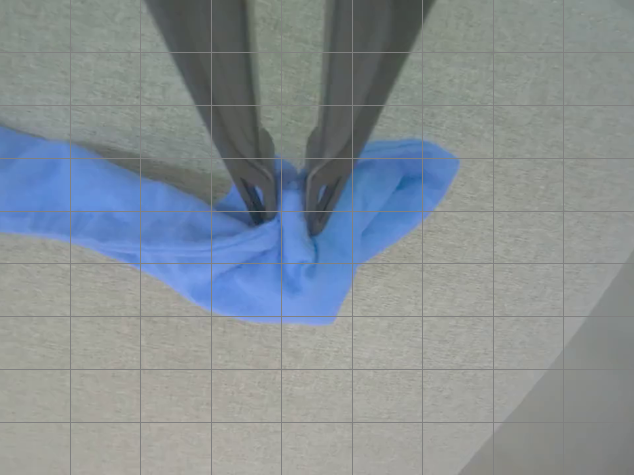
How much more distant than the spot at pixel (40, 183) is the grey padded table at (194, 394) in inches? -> 3.0 inches
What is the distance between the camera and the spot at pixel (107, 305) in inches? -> 7.3 inches
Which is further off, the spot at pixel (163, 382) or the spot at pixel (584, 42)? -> the spot at pixel (163, 382)
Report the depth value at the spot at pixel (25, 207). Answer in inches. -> 5.8 inches
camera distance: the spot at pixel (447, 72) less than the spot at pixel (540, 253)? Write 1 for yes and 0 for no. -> 1
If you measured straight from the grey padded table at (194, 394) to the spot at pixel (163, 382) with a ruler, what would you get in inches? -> 0.9 inches
